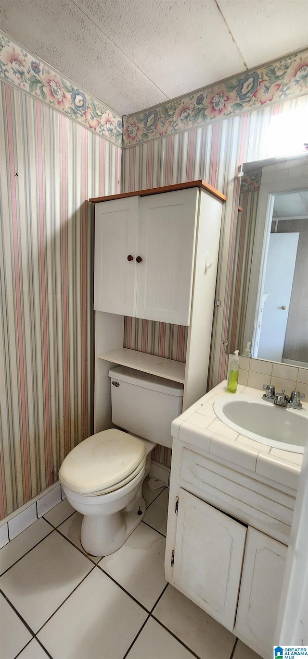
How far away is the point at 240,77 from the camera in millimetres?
1270

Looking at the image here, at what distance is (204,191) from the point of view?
1.20 meters

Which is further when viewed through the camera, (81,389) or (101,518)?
(81,389)

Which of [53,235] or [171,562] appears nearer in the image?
[171,562]

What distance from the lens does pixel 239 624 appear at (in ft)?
3.15

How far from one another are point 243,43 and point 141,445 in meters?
1.79

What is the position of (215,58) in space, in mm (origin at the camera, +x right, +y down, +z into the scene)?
(256, -1135, 1184)

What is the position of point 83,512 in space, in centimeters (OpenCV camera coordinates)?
(-30, 79, 122)

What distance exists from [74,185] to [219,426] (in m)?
1.37

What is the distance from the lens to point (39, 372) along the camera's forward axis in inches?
57.0

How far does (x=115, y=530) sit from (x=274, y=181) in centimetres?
179

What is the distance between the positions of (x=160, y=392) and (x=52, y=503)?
2.95ft

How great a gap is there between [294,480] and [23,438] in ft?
4.03

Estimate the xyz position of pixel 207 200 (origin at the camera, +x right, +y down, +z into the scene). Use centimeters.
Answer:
(23, -56, 122)

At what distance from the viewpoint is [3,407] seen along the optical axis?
131 centimetres

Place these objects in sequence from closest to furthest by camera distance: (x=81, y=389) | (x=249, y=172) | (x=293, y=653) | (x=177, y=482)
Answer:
1. (x=293, y=653)
2. (x=177, y=482)
3. (x=249, y=172)
4. (x=81, y=389)

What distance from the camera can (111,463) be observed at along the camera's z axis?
130 centimetres

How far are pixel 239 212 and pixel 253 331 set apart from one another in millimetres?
566

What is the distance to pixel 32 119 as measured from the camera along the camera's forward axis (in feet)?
4.11

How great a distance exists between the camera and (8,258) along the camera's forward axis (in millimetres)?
1247

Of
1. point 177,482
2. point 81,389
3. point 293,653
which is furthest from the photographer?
point 81,389

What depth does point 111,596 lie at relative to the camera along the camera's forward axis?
3.87 ft
